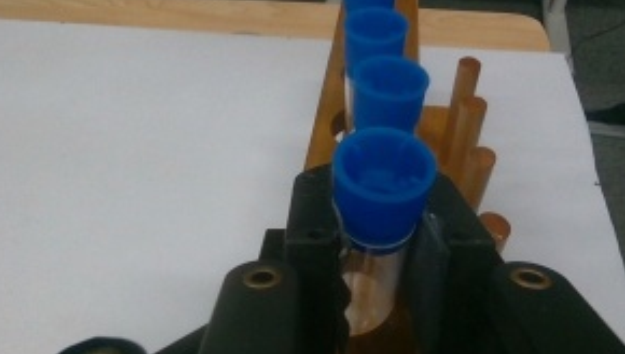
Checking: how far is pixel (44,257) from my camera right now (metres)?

0.231 metres

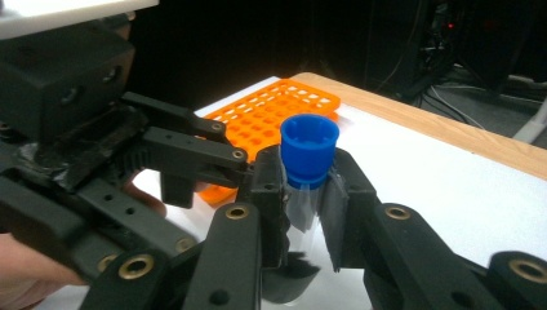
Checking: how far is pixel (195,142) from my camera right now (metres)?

0.140 metres

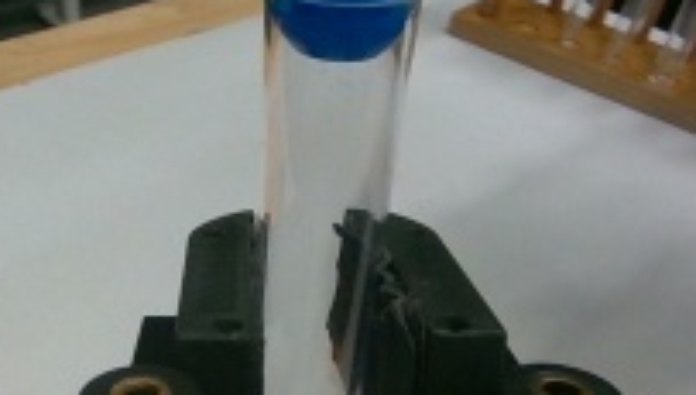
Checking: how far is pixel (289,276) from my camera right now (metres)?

0.072 metres

